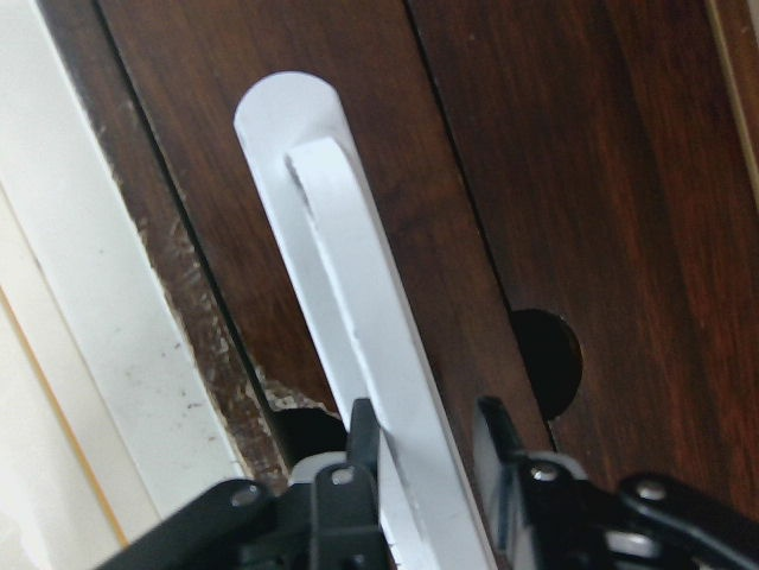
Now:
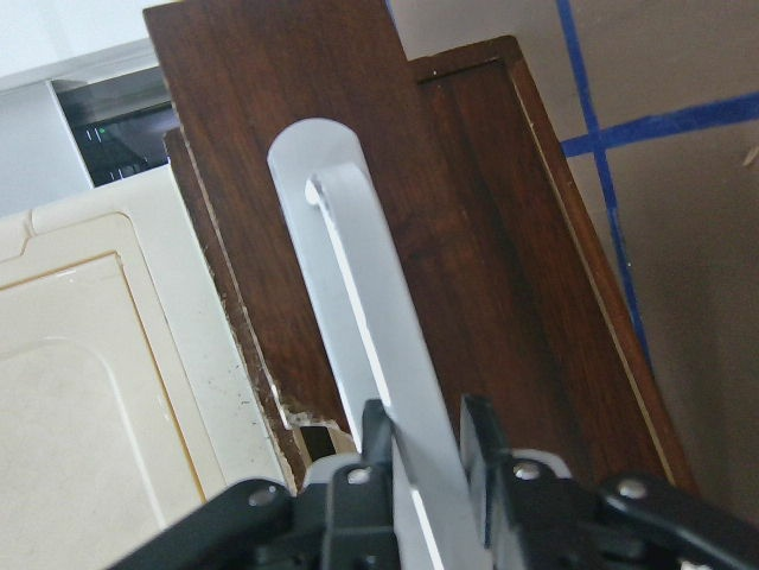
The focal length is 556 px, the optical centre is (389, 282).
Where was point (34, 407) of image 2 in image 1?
out of view
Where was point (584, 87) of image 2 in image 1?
out of view
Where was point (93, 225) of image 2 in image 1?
out of view
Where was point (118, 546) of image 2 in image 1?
out of view
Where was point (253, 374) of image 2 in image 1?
[204, 363]
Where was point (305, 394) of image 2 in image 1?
moved
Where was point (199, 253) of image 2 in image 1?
[92, 138]
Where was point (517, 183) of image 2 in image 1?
[664, 22]
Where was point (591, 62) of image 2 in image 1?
out of view
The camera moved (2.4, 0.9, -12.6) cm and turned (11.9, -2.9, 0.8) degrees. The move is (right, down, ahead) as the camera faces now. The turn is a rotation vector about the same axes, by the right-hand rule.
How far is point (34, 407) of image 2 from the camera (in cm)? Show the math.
Match in image 1: out of view, so can't triangulate
Depth by eye ≈ 26.6 cm
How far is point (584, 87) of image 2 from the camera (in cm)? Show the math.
Match in image 1: out of view, so can't triangulate
Depth by eye ≈ 28.2 cm
